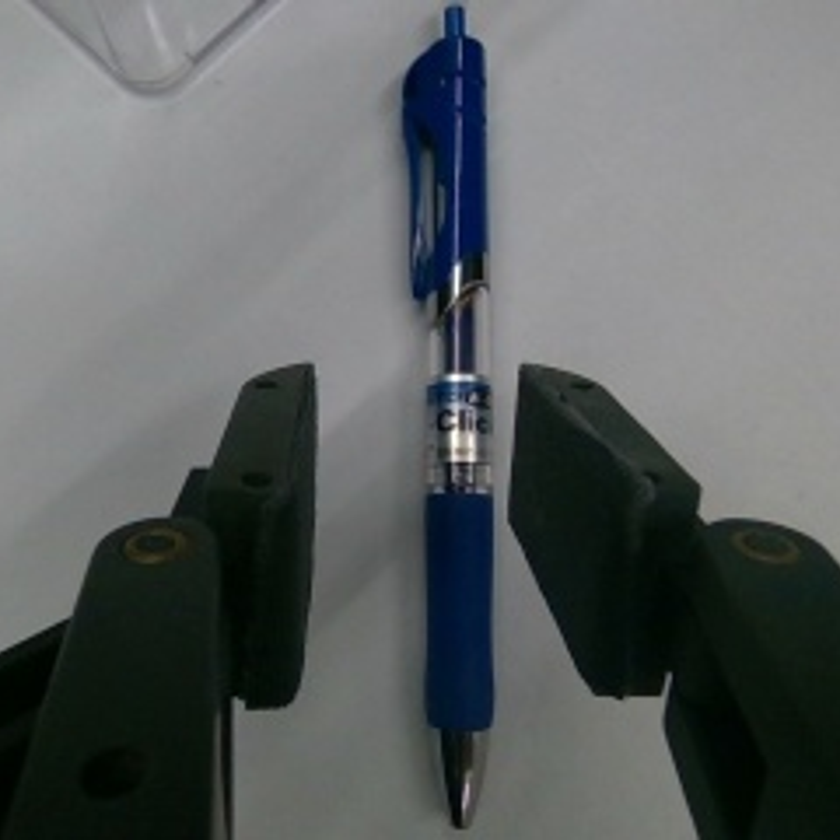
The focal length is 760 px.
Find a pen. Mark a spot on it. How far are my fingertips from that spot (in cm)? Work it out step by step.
Where the fingertips would meet: at (432, 434), depth ~ 11.2 cm
Pen: at (442, 78), depth ~ 13.9 cm
Forward = object depth - fingertip depth = 13.9 - 11.2 = 2.7 cm
Right of the fingertips ~ 0.4 cm
Down from the fingertips ~ -6.5 cm
Straight-line distance = sqrt(forward**2 + right**2 + down**2) = sqrt(2.7**2 + 0.4**2 + (-6.5)**2) = 7.0 cm
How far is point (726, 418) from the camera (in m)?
0.142
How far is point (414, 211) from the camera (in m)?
0.142
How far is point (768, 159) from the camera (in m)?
0.150
